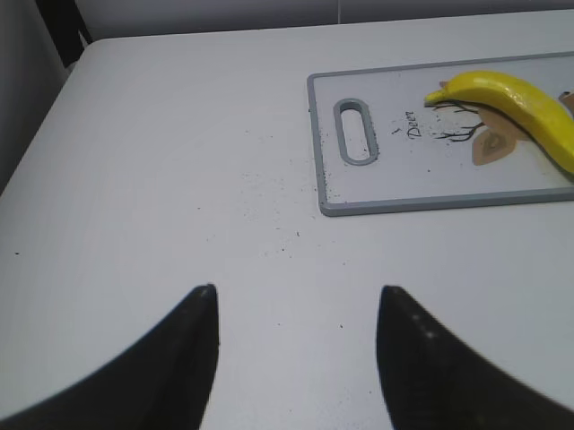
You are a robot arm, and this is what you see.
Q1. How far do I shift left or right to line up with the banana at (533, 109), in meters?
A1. From here, 0.241 m to the right.

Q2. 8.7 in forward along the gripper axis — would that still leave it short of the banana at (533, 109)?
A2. Yes

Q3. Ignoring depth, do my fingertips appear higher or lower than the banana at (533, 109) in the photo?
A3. In the photo, the fingertips appear lower than the banana at (533, 109).

